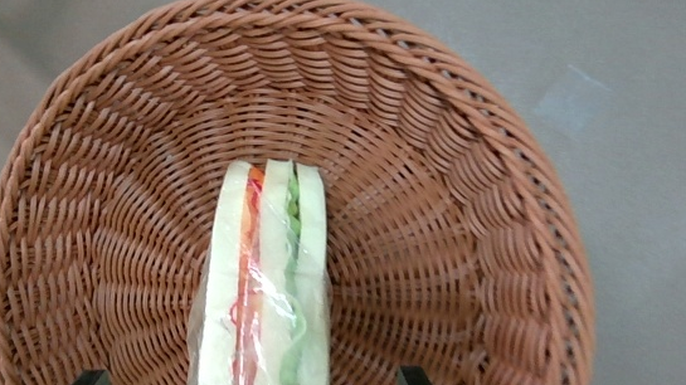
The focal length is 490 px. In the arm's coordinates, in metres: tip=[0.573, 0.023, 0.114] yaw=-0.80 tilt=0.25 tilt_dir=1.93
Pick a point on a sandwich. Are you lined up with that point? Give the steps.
Sandwich: pixel (263, 326)
Going straight down, the gripper lands at: (267, 331)
Gap right in the image: about -0.002 m
Gap up in the image: about 0.001 m
Image right, in the arm's axes = (cos(yaw), sin(yaw)) = (cos(-0.80), sin(-0.80)) = (0.697, -0.717)
Image up, in the arm's axes = (-sin(yaw), cos(yaw)) = (0.717, 0.697)
Move = gap right * image right + gap up * image up = -0.002 * (0.697, -0.717) + 0.001 * (0.717, 0.697) = (-0.001, 0.002) m
Goal = tip + move = (0.573, 0.023) + (-0.001, 0.002) = (0.572, 0.025) m
Length of the move = sqrt((-0.001)^2 + 0.002^2) = 0.002 m
Lined up (within 0.02 m)? 0.002 < 0.02, so yes
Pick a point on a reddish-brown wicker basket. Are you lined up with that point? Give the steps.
Reddish-brown wicker basket: pixel (447, 203)
Going straight down, the gripper lands at: (267, 331)
Gap right in the image: about 0.072 m
Gap up in the image: about 0.042 m
Image right, in the arm's axes = (cos(yaw), sin(yaw)) = (cos(-0.80), sin(-0.80)) = (0.697, -0.717)
Image up, in the arm's axes = (-sin(yaw), cos(yaw)) = (0.717, 0.697)
Move = gap right * image right + gap up * image up = 0.072 * (0.697, -0.717) + 0.042 * (0.717, 0.697) = (0.080, -0.022) m
Goal = tip + move = (0.573, 0.023) + (0.080, -0.022) = (0.653, 0.001) m
Length of the move = sqrt(0.080^2 + (-0.022)^2) = 0.083 m
Lined up (within 0.02 m)? 0.083 >= 0.02, so no
